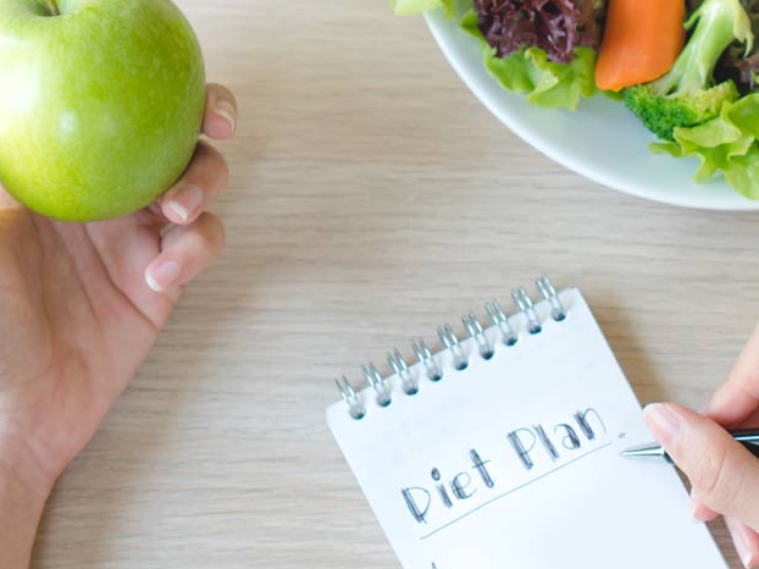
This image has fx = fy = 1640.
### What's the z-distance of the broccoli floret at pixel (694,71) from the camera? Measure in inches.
23.0 inches

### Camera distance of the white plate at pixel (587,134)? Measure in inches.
24.0 inches

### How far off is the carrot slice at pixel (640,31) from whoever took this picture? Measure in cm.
58.4 centimetres

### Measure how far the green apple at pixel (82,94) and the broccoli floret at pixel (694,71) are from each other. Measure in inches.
8.5 inches

